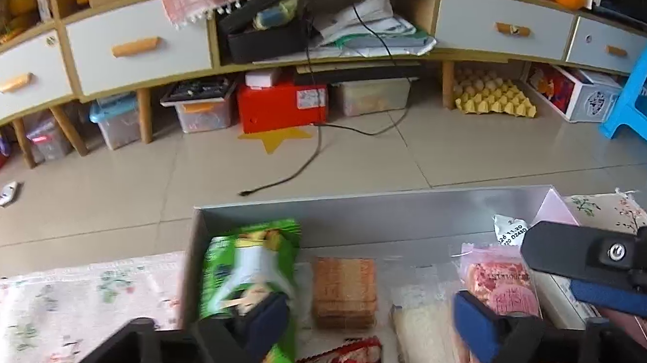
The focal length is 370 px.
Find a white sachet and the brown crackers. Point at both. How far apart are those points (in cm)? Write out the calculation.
White sachet: pixel (508, 230), depth ≈ 23.3 cm
Brown crackers: pixel (343, 294), depth ≈ 19.4 cm
Difference across the image ≈ 11.2 cm
Depth difference = 23.3 - 19.4 = 3.9 cm
Distance = √(difference across the image² + depth difference²) = √(11.2² + 3.9²) = 11.9 cm
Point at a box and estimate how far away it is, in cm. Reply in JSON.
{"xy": [373, 217], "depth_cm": 23.2}
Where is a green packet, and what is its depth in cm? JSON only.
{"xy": [250, 266], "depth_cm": 17.3}
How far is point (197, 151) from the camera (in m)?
0.837
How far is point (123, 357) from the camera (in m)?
0.073
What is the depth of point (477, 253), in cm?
20.4
